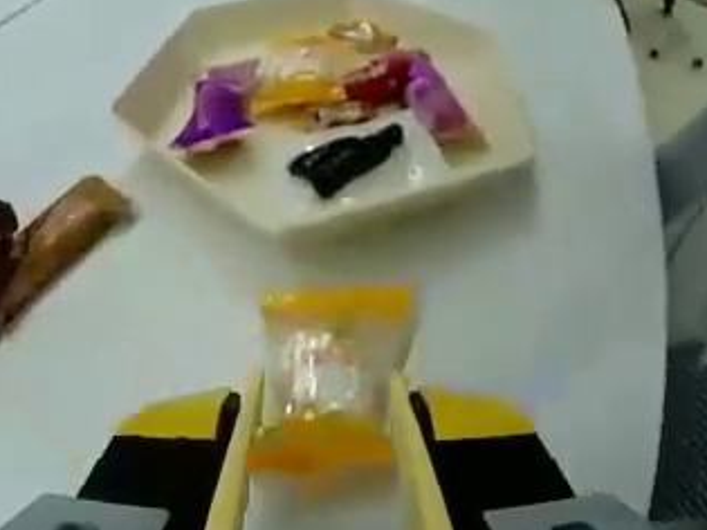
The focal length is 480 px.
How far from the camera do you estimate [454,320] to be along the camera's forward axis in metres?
0.182

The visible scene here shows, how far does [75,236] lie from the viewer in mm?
184

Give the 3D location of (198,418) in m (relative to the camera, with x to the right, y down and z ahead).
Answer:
(-0.032, 0.033, 0.093)

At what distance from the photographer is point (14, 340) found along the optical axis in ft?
0.525

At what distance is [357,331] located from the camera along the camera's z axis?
0.160 meters

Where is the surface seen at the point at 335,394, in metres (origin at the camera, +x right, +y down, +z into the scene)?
(-0.005, 0.041, 0.146)

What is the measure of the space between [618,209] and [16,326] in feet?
0.955

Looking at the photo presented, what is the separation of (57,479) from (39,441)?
0.017 metres

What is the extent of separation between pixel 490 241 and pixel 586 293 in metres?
0.050

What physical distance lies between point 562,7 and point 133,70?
0.381 m

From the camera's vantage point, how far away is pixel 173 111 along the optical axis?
239 mm

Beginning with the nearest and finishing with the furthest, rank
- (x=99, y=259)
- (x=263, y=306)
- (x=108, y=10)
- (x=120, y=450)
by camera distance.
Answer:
(x=120, y=450)
(x=263, y=306)
(x=99, y=259)
(x=108, y=10)

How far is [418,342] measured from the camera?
0.577 ft

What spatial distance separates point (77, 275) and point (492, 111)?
219 mm

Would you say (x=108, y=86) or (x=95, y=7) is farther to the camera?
(x=95, y=7)

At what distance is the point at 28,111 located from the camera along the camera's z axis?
0.248 metres

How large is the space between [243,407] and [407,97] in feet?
0.626

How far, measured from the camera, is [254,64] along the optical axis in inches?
9.77

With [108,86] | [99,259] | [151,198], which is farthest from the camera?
[108,86]

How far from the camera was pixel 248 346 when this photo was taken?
0.561 ft

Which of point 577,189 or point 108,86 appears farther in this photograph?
point 108,86

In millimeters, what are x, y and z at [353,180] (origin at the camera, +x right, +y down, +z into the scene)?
(0, -37, 208)

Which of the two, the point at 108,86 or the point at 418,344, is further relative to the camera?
the point at 108,86
